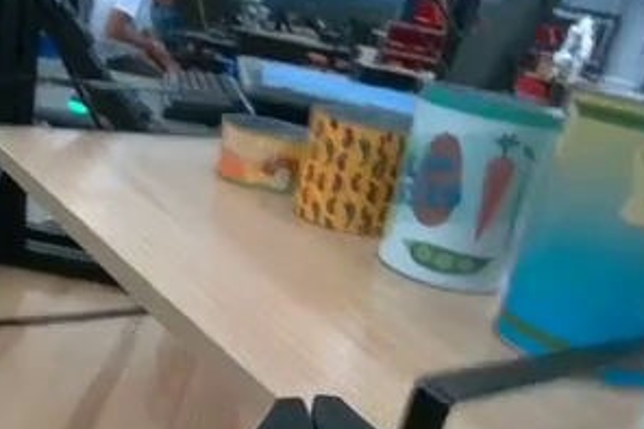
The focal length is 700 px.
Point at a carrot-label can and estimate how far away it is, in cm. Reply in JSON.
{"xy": [479, 151], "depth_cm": 30.3}
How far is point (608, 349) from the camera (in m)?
0.196
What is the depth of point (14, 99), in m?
0.579
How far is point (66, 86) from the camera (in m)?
0.581
